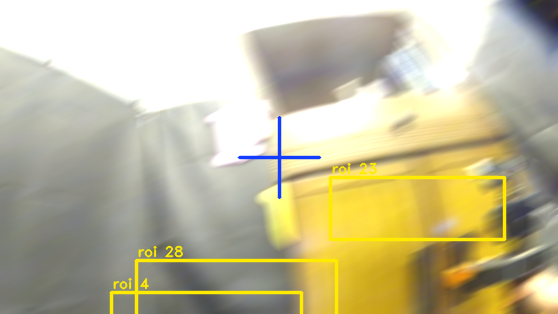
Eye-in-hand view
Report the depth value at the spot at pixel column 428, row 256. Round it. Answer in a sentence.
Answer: It's roughly 0.40 metres from the lens.
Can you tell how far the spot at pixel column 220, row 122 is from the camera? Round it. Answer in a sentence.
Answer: I'd estimate 1.29 metres.
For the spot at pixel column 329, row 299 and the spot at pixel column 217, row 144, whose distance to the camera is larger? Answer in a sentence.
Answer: It would be the spot at pixel column 217, row 144.
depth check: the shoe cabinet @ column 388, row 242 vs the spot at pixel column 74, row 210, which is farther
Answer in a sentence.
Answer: The farther one is the spot at pixel column 74, row 210.
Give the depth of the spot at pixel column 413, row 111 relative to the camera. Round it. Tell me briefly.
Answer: Estimated at 0.50 metres.
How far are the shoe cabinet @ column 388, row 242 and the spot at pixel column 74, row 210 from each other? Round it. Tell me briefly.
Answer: Somewhere around 1.01 metres.
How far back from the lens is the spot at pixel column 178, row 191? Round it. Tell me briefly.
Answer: Depth: 1.16 metres.
